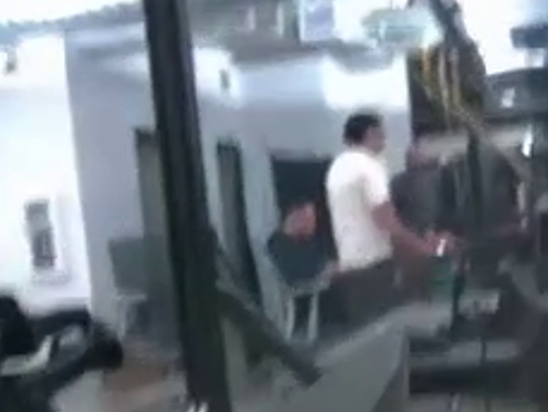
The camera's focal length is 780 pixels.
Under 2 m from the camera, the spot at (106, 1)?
no

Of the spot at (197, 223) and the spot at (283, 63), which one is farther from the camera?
the spot at (283, 63)

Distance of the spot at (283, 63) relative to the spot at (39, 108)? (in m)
1.59 m

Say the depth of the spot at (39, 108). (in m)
5.50 m

